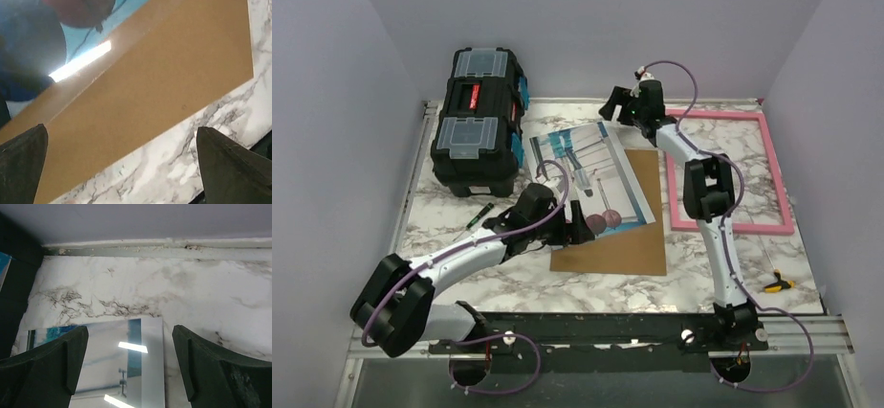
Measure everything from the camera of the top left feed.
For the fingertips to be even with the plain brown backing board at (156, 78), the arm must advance 10 centimetres.
